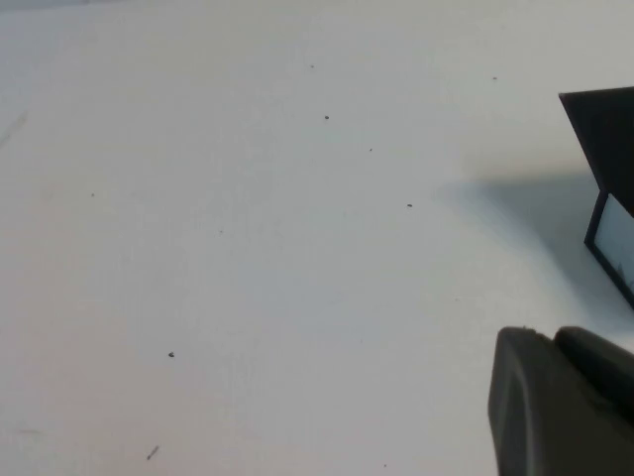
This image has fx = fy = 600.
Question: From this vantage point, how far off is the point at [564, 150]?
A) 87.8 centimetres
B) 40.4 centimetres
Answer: B

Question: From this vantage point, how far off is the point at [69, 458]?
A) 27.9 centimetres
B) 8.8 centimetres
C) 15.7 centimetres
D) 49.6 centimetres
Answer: A

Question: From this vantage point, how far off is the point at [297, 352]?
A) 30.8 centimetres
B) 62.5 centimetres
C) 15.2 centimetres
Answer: A

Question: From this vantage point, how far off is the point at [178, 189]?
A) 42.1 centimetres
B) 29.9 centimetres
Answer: A

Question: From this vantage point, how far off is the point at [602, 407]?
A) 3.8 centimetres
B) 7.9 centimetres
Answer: B

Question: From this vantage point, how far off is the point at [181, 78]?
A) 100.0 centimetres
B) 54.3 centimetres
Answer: B

